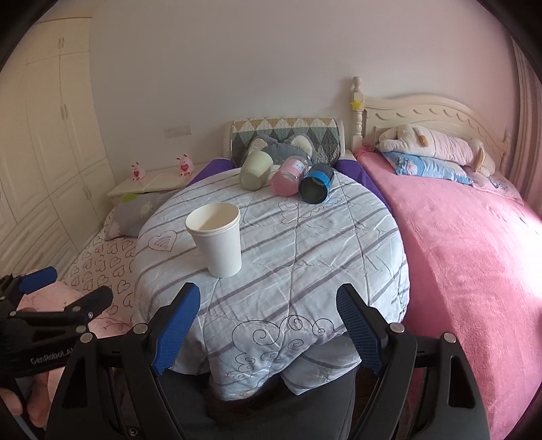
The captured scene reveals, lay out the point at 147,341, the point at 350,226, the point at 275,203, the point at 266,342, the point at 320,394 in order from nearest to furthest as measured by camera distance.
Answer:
1. the point at 147,341
2. the point at 266,342
3. the point at 320,394
4. the point at 350,226
5. the point at 275,203

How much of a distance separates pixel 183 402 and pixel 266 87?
1546 mm

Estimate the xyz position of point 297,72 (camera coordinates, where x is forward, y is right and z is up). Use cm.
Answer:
(104.1, 19.4, 102.1)

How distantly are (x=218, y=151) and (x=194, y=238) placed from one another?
137.4 cm

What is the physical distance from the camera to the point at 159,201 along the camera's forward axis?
114.3cm

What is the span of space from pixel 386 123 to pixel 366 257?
1279 millimetres

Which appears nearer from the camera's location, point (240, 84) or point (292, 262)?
point (292, 262)

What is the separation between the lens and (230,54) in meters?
1.003

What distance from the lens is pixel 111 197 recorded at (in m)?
1.406

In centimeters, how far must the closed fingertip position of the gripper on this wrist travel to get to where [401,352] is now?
8.8

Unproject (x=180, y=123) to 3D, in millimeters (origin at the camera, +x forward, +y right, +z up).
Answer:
(1350, -659, 832)

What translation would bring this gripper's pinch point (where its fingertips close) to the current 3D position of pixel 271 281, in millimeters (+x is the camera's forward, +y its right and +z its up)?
(153, 5, -31)

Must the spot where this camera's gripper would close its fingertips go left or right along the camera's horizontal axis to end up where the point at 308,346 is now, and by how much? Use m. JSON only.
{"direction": "right", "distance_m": 0.053}

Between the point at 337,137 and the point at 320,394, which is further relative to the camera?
the point at 337,137

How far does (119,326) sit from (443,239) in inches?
43.61

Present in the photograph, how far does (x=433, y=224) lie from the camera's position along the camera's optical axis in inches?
22.59

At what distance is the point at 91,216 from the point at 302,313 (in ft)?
6.924

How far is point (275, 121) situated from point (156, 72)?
1053mm

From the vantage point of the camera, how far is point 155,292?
282 millimetres

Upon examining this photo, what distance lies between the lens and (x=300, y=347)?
0.237m

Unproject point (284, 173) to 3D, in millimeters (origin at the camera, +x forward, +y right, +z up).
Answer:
(450, 39, 130)

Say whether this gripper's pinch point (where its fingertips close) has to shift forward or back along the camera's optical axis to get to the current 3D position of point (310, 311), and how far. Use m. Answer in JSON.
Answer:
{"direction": "forward", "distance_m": 0.112}

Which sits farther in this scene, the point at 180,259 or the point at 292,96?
the point at 292,96

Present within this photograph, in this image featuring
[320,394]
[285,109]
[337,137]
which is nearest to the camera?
[320,394]

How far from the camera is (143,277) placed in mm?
308

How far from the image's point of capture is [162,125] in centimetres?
136.4

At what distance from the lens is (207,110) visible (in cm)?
127.1
